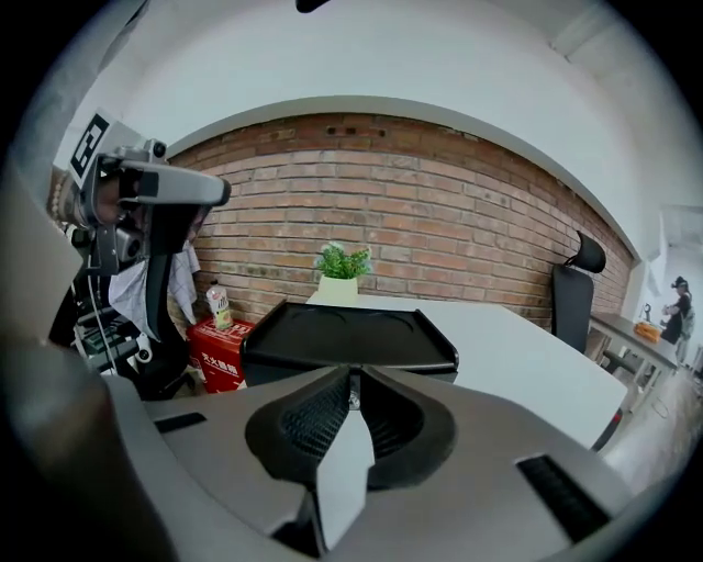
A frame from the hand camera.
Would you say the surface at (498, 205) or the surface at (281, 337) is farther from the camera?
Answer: the surface at (498, 205)
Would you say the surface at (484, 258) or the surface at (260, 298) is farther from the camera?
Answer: the surface at (260, 298)
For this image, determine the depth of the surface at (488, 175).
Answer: 515 mm
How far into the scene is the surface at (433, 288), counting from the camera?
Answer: 652 mm
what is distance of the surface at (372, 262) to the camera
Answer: 643 mm
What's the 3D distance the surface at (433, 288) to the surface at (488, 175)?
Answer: 554 mm
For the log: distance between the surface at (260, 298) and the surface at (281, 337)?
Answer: 622 mm
